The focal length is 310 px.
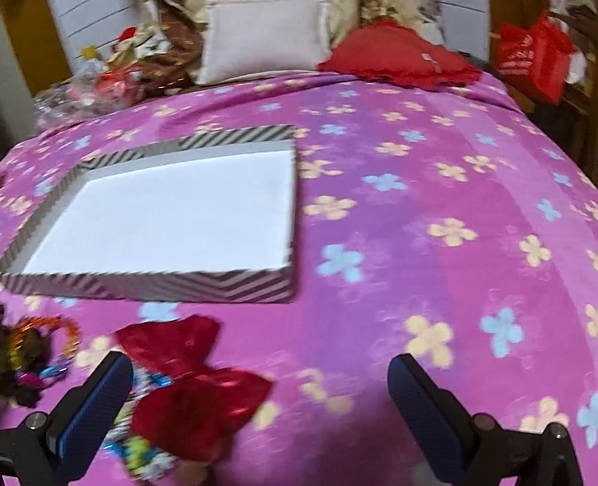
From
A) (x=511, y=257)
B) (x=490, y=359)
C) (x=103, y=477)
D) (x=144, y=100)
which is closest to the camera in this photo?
(x=103, y=477)

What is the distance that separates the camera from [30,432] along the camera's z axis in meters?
0.04

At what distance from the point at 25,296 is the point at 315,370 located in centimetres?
30.9

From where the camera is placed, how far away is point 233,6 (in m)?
0.81

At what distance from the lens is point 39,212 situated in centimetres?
29.2

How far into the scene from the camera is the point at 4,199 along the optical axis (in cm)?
43.8

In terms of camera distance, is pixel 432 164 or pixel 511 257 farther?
pixel 432 164

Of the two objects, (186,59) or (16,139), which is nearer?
(186,59)

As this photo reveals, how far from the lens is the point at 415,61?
0.56 m

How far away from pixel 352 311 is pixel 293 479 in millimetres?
114

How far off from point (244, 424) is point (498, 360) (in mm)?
167

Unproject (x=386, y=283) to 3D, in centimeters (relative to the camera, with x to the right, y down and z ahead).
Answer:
(6.4, 2.8, 21.7)

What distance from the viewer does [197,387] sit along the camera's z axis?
0.15 m

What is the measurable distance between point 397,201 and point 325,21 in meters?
0.86

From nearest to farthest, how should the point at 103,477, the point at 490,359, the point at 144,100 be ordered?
the point at 103,477
the point at 490,359
the point at 144,100

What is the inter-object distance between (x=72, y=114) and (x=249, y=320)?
103.6 centimetres

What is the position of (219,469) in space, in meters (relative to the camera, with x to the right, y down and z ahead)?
(-0.040, 0.123, 0.130)

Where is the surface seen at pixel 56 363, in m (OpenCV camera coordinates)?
(-0.188, 0.093, 0.172)

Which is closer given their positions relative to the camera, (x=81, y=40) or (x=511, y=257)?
(x=511, y=257)

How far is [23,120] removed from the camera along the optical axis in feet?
3.53

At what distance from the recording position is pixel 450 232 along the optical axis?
0.25 meters

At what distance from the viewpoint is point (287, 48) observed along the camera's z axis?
772 mm

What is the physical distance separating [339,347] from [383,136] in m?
0.31
